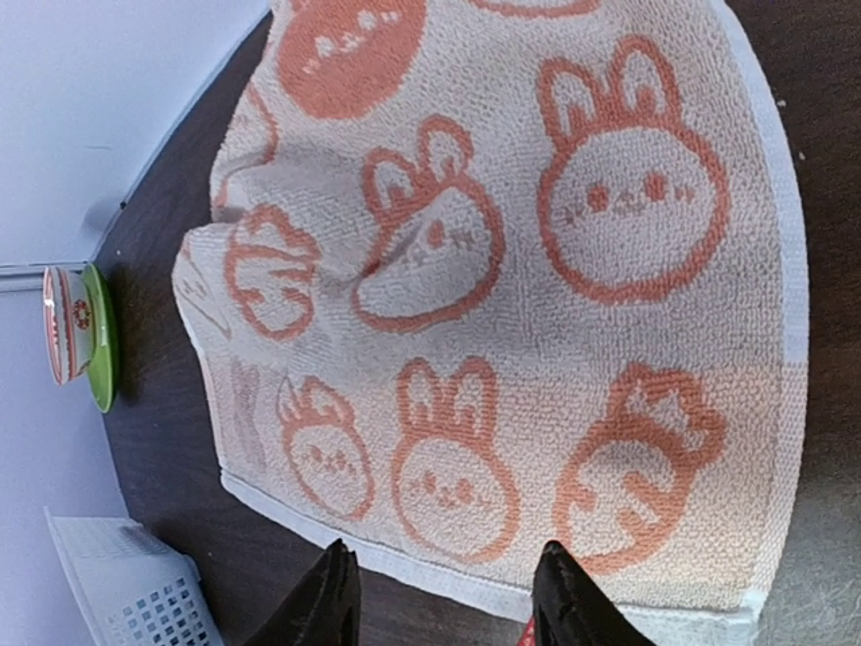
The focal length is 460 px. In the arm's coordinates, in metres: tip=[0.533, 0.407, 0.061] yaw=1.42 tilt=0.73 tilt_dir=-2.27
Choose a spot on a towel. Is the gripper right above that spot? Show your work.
Towel: at (491, 285)
Where the gripper would land: (529, 499)
Error right in the picture: about -0.011 m
Error up in the picture: about 0.062 m
Picture right, in the arm's axes = (cos(yaw), sin(yaw)) = (cos(1.42), sin(1.42)) = (0.150, 0.989)
Picture up, in the arm's axes = (-sin(yaw), cos(yaw)) = (-0.989, 0.150)
Move = error right * picture right + error up * picture up = -0.011 * (0.150, 0.989) + 0.062 * (-0.989, 0.150) = (-0.063, -0.002) m
New position = tip + move = (0.533, 0.407) + (-0.063, -0.002) = (0.470, 0.405) m
Distance to move = sqrt((-0.063)^2 + (-0.002)^2) = 0.063 m
Lined up (within 0.02 m)? 0.063 >= 0.02, so no
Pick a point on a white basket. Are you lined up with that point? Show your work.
White basket: at (136, 588)
Where the gripper would land: (529, 499)
Error right in the picture: about -0.269 m
Error up in the picture: about -0.147 m
Picture right, in the arm's axes = (cos(yaw), sin(yaw)) = (cos(1.42), sin(1.42)) = (0.150, 0.989)
Picture up, in the arm's axes = (-sin(yaw), cos(yaw)) = (-0.989, 0.150)
Move = error right * picture right + error up * picture up = -0.269 * (0.150, 0.989) + (-0.147) * (-0.989, 0.150) = (0.105, -0.288) m
New position = tip + move = (0.533, 0.407) + (0.105, -0.288) = (0.638, 0.119) m
Distance to move = sqrt(0.105^2 + (-0.288)^2) = 0.307 m
Lined up (within 0.02 m)? 0.307 >= 0.02, so no
